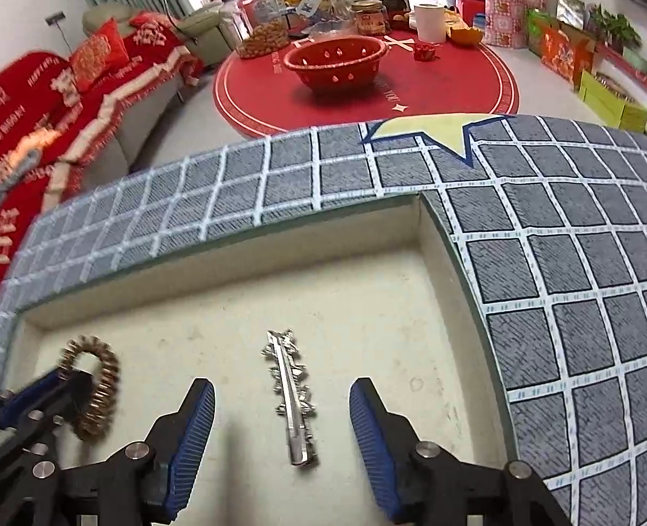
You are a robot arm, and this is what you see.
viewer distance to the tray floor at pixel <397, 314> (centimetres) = 15.1
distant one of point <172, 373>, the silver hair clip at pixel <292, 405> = point <172, 373>
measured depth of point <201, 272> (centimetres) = 16.7
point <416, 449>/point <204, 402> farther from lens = point <204, 402>
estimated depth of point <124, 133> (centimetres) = 112.2
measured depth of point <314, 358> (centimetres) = 14.5
